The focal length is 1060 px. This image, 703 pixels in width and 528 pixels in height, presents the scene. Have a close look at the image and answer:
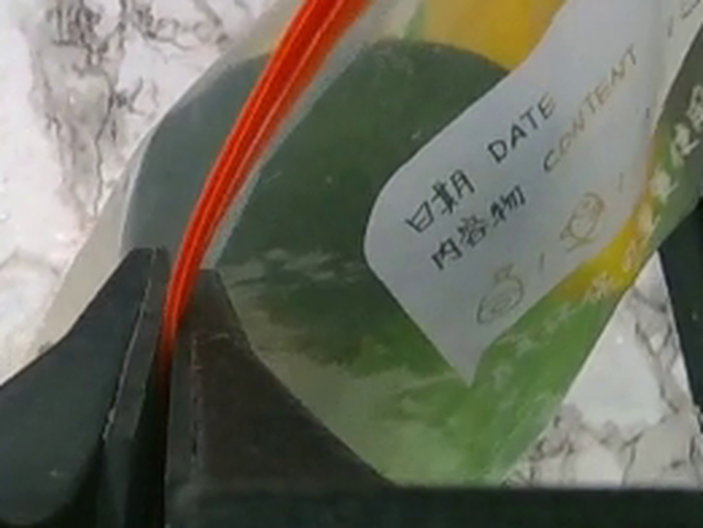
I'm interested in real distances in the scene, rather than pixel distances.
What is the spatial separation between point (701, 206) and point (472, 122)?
0.26m

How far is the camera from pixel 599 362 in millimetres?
375

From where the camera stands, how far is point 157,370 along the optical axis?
104 millimetres

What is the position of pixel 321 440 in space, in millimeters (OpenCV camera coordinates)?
(-3, 14, 87)

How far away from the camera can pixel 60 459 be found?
3.14 inches

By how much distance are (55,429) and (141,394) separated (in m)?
0.01

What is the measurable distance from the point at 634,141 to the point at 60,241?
0.23 meters

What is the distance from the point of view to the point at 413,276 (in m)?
0.17

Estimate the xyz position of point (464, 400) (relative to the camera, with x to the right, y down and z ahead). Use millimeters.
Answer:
(20, 24, 200)

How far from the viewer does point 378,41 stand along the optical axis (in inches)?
6.58

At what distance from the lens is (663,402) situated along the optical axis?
37.3cm

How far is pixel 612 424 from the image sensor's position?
36.9cm

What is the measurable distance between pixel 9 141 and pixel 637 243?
9.81 inches

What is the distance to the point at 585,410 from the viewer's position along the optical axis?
14.53 inches

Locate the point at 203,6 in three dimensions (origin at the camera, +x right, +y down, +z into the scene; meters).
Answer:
(-0.058, -0.100, 0.401)

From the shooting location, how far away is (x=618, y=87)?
0.586ft

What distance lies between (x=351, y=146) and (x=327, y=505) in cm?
13.1

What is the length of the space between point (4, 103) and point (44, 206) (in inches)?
1.78
